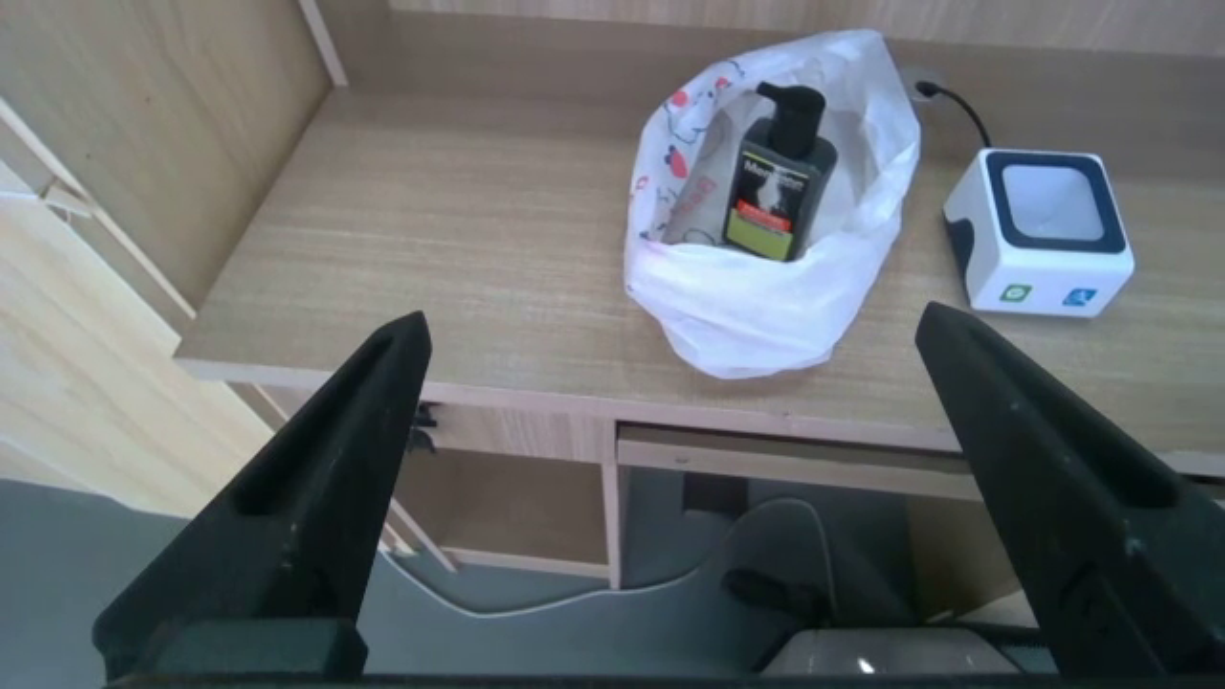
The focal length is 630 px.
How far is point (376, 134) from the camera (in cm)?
58.7
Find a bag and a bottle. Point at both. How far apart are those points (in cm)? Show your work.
Bag: pixel (755, 314), depth ~ 40.1 cm
Bottle: pixel (789, 159), depth ~ 42.8 cm
Offset across the image ~ 11.1 cm
Depth offset = 42.8 - 40.1 = 2.7 cm
Total distance = sqrt(offset across the image**2 + depth offset**2) = sqrt(11.1**2 + 2.7**2) = 11.4 cm
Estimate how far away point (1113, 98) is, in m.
0.642
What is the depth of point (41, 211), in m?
0.395
